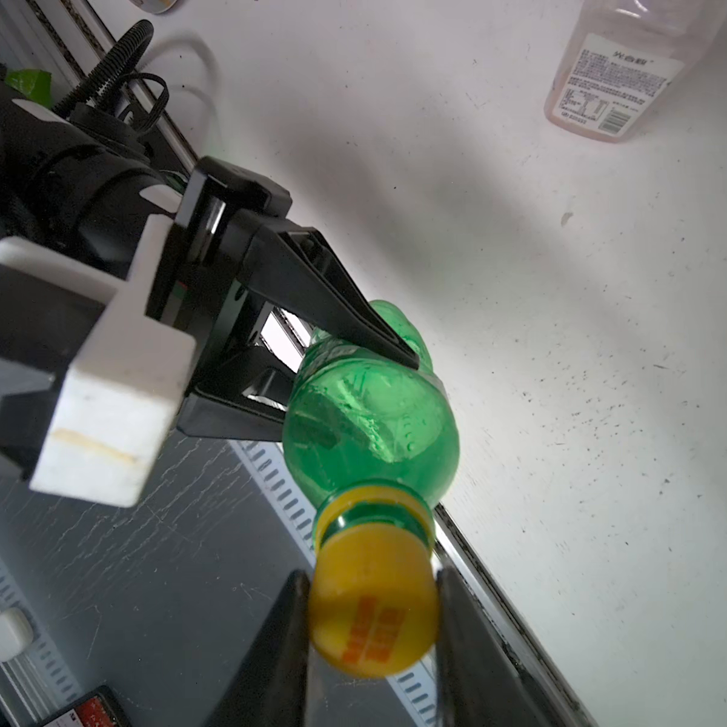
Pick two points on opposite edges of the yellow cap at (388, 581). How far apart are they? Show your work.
Actual size ≈ 2.6 cm
Edges: (312, 581), (434, 581)
Size in pixels = 434 - 312 = 122 px
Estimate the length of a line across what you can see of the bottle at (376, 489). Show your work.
Actual size ≈ 9.1 cm
Edges: (356, 345), (403, 670)
Size in pixels = √((403 - 356)² + (670 - 345)²) = 328 px
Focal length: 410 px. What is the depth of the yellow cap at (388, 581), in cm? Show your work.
Depth = focal length × actual size / size in pixels = 410 × 2.6 / 122 = 8.7 cm
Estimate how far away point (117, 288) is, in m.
0.100
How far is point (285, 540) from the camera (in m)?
0.401
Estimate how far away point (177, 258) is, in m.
0.144
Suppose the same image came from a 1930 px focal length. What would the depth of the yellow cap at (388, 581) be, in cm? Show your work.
Depth = focal length × actual size / size in pixels = 1930 × 2.6 / 122 = 41.1 cm
